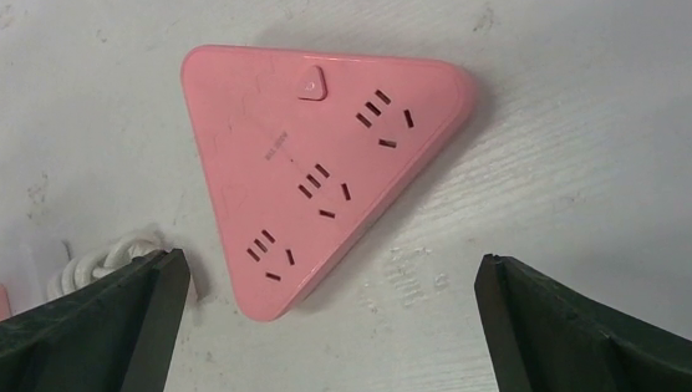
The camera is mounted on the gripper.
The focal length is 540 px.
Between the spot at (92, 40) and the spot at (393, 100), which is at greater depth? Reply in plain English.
Looking at the spot at (92, 40) and the spot at (393, 100), the one further back is the spot at (92, 40).
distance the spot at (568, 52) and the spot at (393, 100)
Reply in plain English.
The estimated distance from the spot at (393, 100) to the spot at (568, 52) is 0.075 m.
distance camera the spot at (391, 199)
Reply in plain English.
The camera depth at the spot at (391, 199) is 0.243 m.
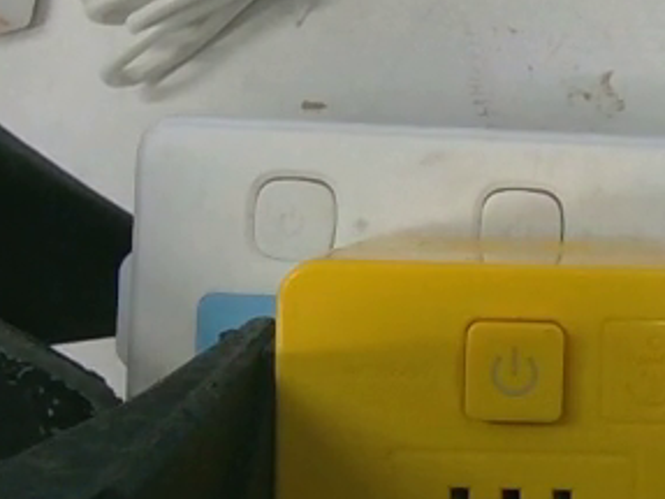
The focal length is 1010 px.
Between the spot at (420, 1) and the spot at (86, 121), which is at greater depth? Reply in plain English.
Looking at the spot at (420, 1) and the spot at (86, 121), the one further back is the spot at (86, 121).
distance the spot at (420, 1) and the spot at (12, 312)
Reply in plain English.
The estimated distance from the spot at (12, 312) to the spot at (420, 1) is 0.199 m.
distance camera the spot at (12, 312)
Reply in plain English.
The camera depth at the spot at (12, 312) is 0.257 m.
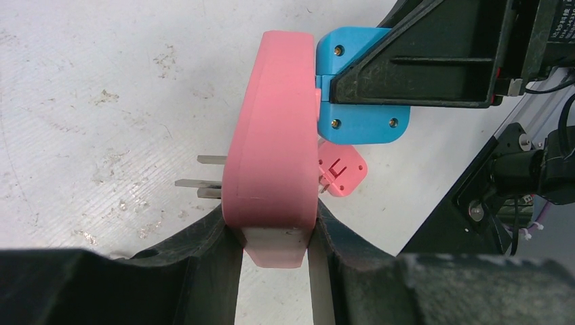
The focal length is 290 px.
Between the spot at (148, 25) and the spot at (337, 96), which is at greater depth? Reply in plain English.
Looking at the spot at (148, 25) and the spot at (337, 96), the one further back is the spot at (148, 25).
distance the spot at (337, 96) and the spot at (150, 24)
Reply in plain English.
The estimated distance from the spot at (150, 24) to the spot at (337, 96) is 0.249 m.
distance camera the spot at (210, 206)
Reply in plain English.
The camera depth at the spot at (210, 206) is 0.304 m.
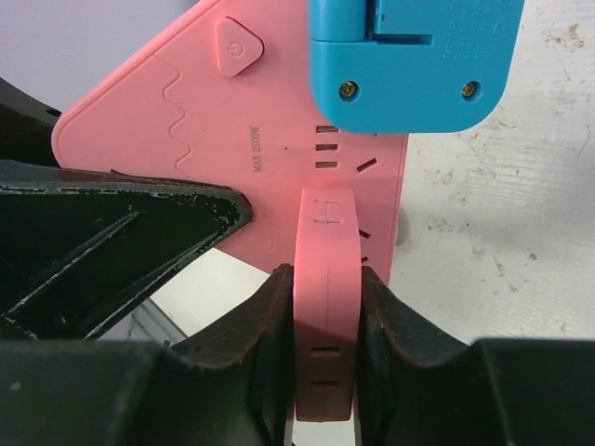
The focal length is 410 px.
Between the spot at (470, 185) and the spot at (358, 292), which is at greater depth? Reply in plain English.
Looking at the spot at (470, 185) and the spot at (358, 292), the one further back is the spot at (470, 185).
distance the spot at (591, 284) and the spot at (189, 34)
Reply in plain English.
The estimated distance from the spot at (189, 34) to the spot at (591, 284) is 0.221 m.
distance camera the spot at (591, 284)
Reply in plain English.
The camera depth at the spot at (591, 284) is 0.199 m.
